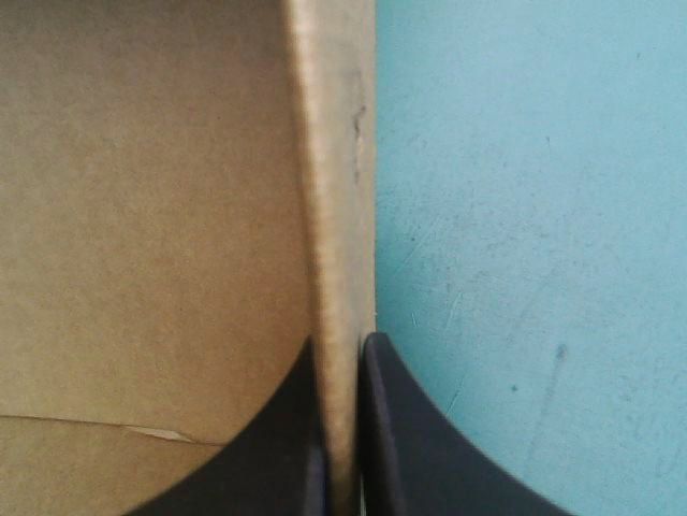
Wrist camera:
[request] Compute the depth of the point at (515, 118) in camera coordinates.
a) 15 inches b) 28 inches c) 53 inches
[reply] a) 15 inches
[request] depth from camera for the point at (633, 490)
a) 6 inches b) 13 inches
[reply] b) 13 inches
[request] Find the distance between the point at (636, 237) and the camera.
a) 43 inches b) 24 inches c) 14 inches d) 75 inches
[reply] c) 14 inches
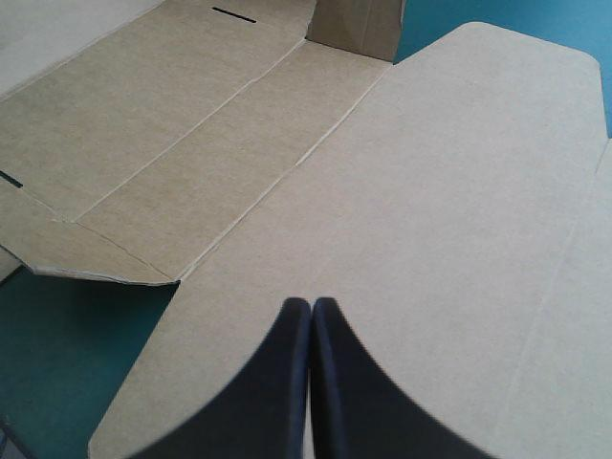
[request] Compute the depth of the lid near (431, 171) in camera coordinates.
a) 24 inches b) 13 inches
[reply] b) 13 inches
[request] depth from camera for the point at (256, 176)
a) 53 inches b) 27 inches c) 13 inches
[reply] c) 13 inches
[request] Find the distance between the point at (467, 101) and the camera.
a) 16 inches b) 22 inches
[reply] a) 16 inches
